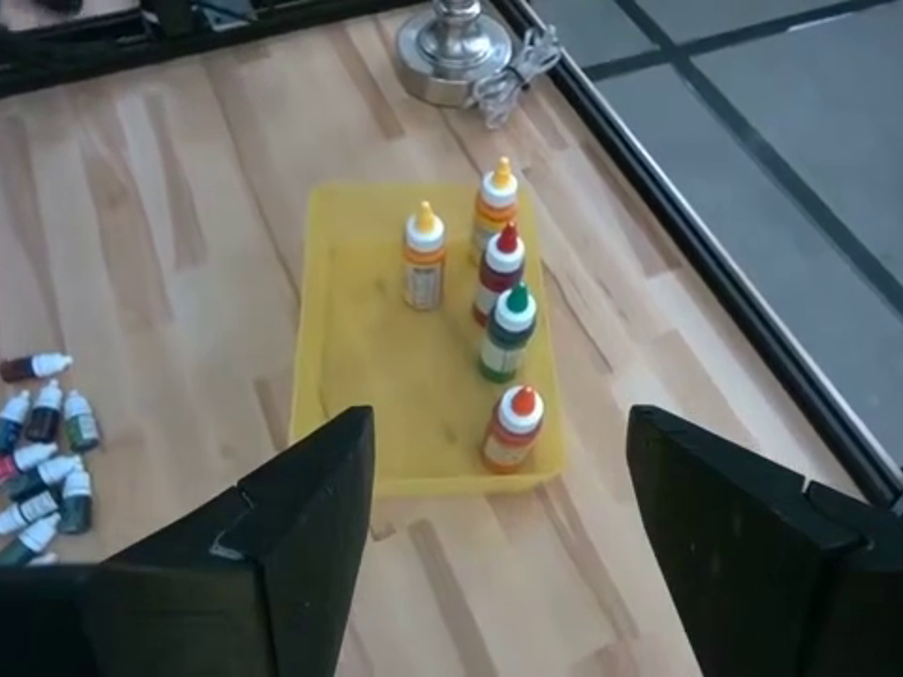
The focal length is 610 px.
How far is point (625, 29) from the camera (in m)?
2.123
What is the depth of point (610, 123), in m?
0.639
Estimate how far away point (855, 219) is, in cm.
175.0
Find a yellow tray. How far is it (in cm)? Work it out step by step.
Position in the image: (386, 356)
Endpoints: (424, 185), (428, 494)
Size in pixels = √((428 - 424)² + (494 - 185)²) = 309 px
Physical size ≈ 25.4 cm
Depth = focal length × physical size / size in pixels = 610 × 25.4 / 309 = 50.1 cm
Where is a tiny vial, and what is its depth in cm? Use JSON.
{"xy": [0, 439], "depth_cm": 43.6}
